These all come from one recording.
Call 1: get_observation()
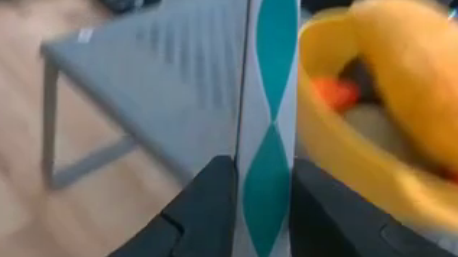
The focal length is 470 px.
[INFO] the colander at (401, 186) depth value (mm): 187
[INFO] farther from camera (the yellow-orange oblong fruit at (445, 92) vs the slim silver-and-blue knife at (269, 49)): yellow-orange oblong fruit
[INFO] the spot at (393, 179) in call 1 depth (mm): 191
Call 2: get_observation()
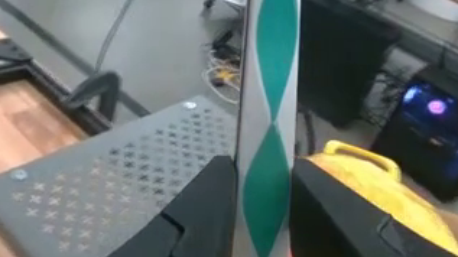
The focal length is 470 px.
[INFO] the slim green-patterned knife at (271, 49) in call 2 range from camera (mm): 96
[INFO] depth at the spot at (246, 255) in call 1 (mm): 96
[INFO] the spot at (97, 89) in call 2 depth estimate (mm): 636
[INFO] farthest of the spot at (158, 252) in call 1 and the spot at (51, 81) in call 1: spot at (51, 81) in call 1
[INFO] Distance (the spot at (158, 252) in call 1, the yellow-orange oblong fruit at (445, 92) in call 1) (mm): 179
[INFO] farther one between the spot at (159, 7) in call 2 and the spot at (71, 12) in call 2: spot at (159, 7) in call 2
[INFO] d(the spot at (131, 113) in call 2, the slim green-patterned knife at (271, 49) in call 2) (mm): 2123
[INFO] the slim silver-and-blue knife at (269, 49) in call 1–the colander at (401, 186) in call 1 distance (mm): 117
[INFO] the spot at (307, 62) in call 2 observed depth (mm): 2592
